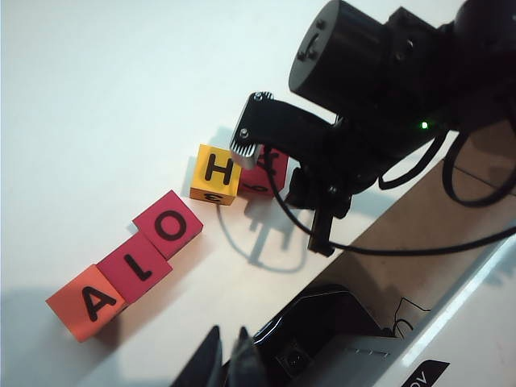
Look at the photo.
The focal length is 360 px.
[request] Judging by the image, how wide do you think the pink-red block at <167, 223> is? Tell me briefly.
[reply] The pink-red block at <167, 223> has a width of 5.0 cm.
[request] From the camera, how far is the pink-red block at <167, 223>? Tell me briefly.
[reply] Along the camera's viewing axis, the pink-red block at <167, 223> is 37.5 cm out.
